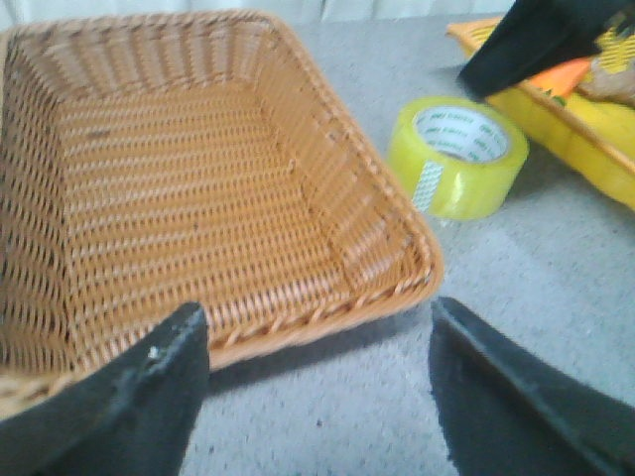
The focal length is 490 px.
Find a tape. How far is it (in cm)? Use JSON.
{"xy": [433, 154], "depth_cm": 37.9}
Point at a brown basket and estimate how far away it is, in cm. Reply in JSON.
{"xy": [186, 163], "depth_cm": 38.6}
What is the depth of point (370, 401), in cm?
28.5
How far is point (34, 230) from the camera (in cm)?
29.6
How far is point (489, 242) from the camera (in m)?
0.391
